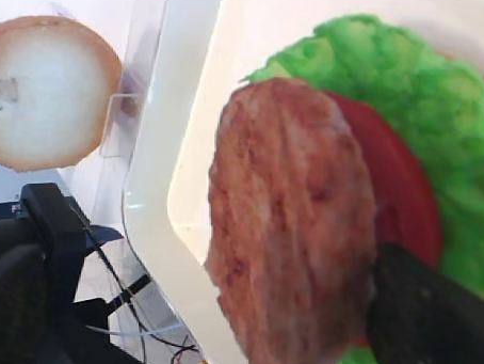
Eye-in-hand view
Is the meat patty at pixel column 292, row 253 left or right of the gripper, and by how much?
Right 20mm
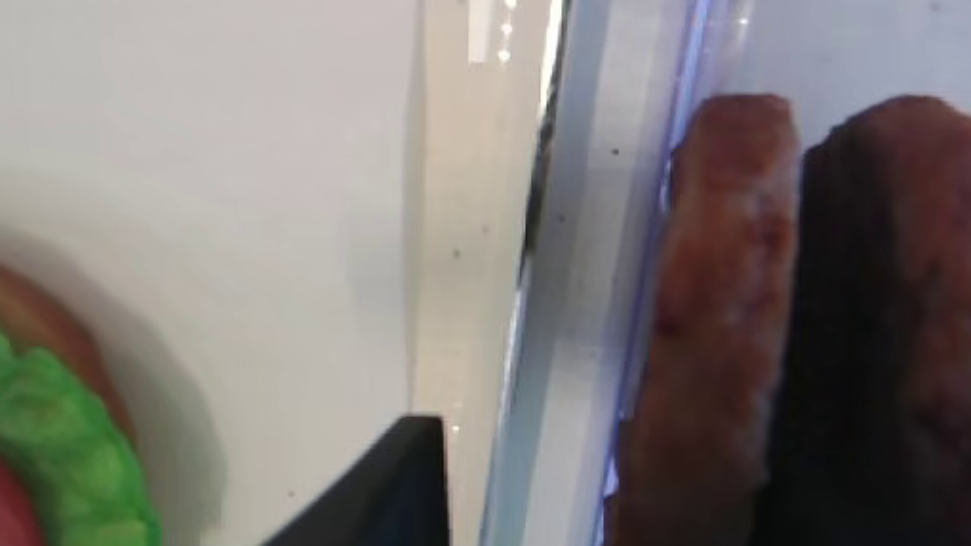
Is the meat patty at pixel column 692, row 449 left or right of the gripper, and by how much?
Right 11mm
